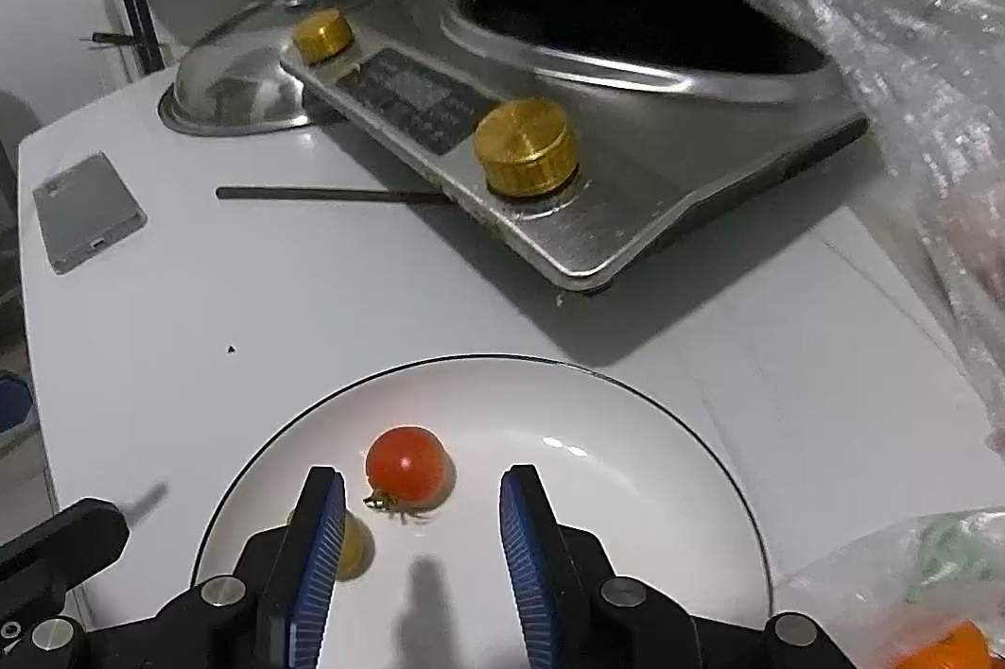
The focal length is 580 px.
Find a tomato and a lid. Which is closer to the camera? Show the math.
Tomato: at (410, 476), depth ≈ 18.9 cm
Lid: at (232, 83), depth ≈ 49.5 cm
Depths: 18.9 < 49.5
Answer: tomato
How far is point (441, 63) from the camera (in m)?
0.306
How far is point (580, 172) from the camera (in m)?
0.218
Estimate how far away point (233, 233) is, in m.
0.347
